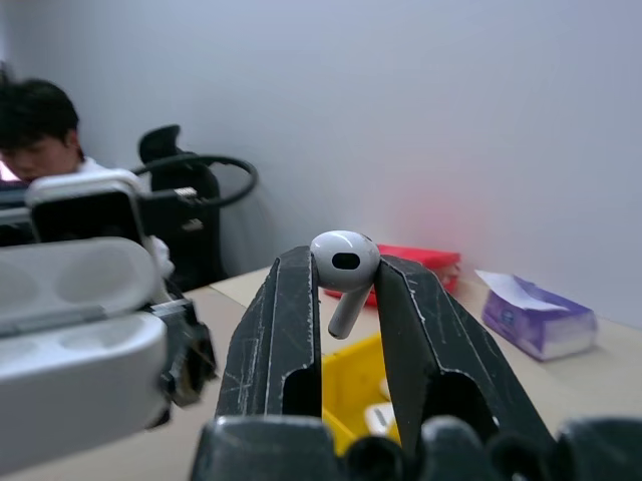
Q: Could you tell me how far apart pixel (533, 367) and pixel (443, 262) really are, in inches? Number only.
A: 8.7
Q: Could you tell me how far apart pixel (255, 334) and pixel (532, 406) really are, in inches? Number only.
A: 1.7
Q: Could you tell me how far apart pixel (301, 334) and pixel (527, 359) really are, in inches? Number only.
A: 22.0
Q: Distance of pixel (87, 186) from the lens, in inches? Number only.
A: 6.4
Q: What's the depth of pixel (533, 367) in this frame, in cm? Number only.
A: 50.4
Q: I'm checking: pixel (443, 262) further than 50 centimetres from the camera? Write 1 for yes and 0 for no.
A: 1
